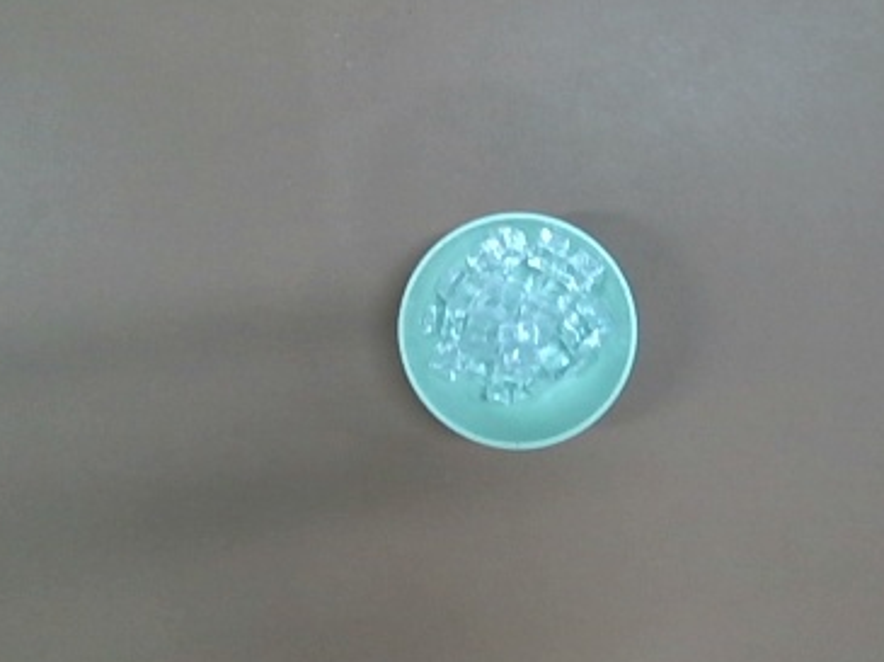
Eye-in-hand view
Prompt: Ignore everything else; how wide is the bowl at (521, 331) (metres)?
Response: 0.137

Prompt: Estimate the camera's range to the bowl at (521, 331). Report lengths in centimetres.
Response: 55.6

